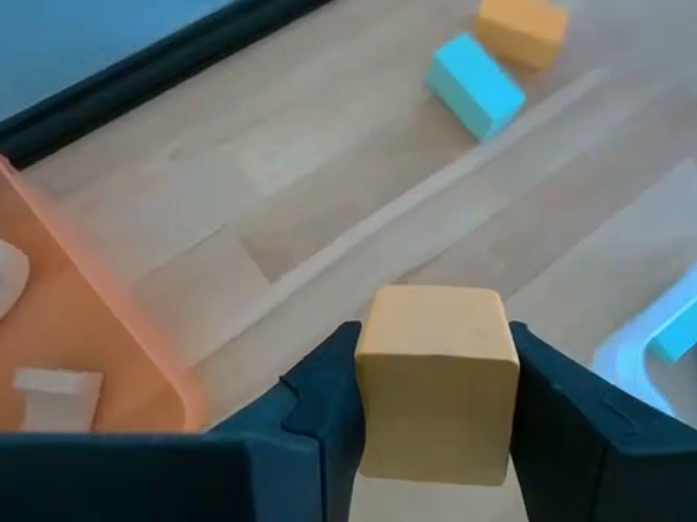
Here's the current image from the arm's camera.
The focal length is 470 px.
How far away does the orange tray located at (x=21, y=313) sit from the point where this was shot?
29.0 cm
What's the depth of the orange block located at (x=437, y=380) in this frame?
8.2 cm
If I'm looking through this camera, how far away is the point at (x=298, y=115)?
32.7 cm
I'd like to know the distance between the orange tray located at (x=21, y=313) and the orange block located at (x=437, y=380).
29.3 cm
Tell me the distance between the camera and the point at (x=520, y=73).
33.9 cm
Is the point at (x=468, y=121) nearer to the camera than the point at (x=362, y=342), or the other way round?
The point at (x=362, y=342)
